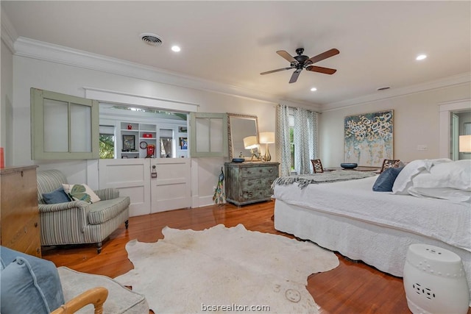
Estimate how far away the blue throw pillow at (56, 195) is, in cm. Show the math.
Endpoints: (44, 202), (67, 194)
Physical span ~ 28.1 cm
Span in the image = sqrt((67 - 44)**2 + (202 - 194)**2) = 24 px
Focal length ~ 210 px
Distance from the camera = focal length * physical span / span in the image = 210 * 28.1 / 24 = 245.9 cm
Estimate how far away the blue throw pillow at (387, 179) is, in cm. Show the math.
Endpoints: (372, 190), (403, 167)
Physical span ~ 38.7 cm
Span in the image = sqrt((403 - 372)**2 + (190 - 167)**2) = 39 px
Distance from the camera = focal length * physical span / span in the image = 210 * 38.7 / 39 = 208.4 cm
